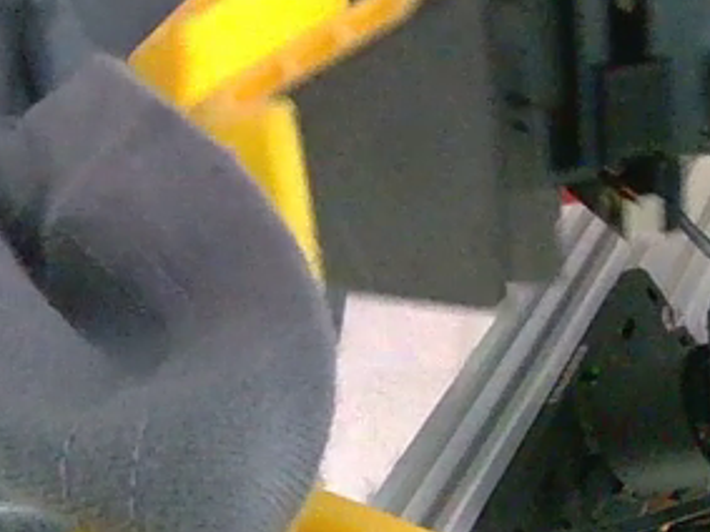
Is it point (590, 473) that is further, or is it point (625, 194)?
point (590, 473)

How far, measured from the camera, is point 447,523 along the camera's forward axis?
42.5 centimetres

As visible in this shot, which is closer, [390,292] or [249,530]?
[249,530]

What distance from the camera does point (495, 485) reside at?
0.449 metres

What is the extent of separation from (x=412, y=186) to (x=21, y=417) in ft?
0.292

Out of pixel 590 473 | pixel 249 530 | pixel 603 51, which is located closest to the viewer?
pixel 249 530

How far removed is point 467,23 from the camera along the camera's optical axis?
0.152 meters

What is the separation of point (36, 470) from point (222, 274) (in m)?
0.026

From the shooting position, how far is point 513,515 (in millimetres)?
452

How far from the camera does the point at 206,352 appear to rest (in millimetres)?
89

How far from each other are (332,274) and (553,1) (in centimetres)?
5.8

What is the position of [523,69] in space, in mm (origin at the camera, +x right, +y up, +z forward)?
(28, 33, 166)

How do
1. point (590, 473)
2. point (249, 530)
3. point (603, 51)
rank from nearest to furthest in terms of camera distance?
point (249, 530) < point (603, 51) < point (590, 473)

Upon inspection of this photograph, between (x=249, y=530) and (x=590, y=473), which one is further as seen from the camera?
(x=590, y=473)

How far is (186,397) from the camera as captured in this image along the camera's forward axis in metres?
0.081

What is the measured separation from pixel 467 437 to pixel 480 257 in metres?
0.289

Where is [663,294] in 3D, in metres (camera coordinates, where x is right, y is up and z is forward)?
(0.167, -0.014, 0.565)

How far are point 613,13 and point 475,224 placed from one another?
0.044m

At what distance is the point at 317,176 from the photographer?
0.516 feet

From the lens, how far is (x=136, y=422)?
80 millimetres

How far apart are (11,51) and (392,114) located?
17.1cm

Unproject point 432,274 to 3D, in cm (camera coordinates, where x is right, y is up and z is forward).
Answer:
(1.3, -0.1, 17.1)

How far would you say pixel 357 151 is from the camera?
0.516 feet
